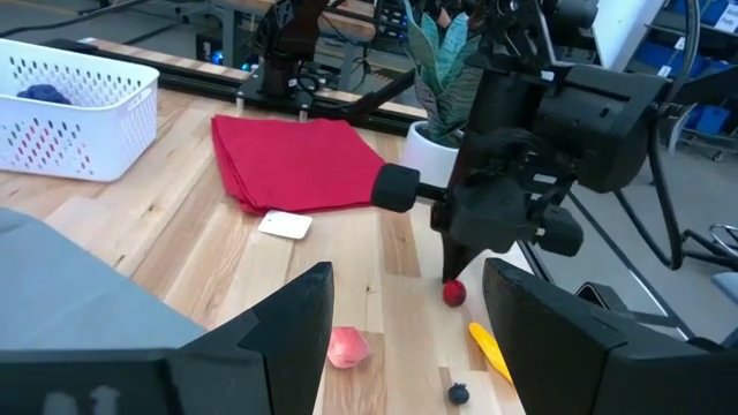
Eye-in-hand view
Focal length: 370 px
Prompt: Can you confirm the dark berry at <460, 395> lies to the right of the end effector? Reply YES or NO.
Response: YES

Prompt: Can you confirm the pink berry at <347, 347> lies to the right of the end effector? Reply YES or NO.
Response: NO

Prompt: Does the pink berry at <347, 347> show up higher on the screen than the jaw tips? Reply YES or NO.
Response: NO

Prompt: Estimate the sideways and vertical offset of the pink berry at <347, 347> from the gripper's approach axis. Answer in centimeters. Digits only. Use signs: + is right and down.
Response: -2.9, 12.9

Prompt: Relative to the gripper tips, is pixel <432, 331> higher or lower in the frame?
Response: lower

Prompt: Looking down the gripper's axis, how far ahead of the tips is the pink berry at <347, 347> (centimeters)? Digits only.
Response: 12.3

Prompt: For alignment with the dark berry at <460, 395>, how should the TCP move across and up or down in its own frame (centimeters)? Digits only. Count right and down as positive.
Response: 5.4, 16.5

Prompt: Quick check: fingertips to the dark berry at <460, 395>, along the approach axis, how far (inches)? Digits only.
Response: 4.5

